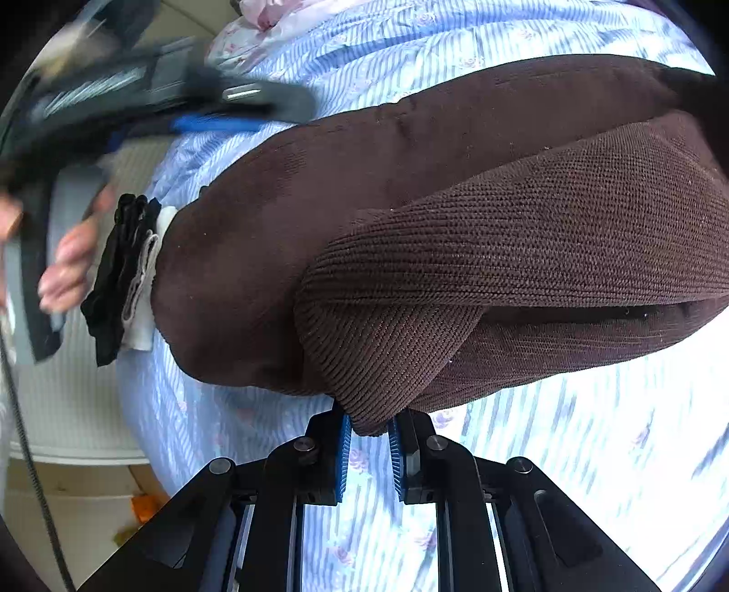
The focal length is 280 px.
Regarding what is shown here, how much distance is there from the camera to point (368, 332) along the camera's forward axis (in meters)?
0.081

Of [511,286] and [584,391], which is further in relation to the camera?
[584,391]

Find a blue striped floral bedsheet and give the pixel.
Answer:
(592, 448)

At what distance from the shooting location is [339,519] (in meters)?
0.155

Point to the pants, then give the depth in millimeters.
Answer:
(455, 205), 64 millimeters

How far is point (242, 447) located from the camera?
20.8 cm

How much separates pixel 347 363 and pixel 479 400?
0.258ft

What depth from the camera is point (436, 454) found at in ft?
0.238

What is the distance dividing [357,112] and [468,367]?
0.174 m

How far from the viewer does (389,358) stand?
0.081m

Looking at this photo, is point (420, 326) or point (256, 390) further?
point (256, 390)

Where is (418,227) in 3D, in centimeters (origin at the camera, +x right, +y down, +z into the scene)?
(1.3, -2.2, 6.8)

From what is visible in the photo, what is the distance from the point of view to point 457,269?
6.3cm

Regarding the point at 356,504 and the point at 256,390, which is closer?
the point at 356,504

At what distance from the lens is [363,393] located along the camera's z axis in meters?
0.089

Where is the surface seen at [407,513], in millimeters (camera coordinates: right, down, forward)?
(23, 120, 136)

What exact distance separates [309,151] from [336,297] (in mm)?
119

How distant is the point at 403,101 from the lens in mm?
149

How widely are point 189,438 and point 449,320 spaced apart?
33.7 cm
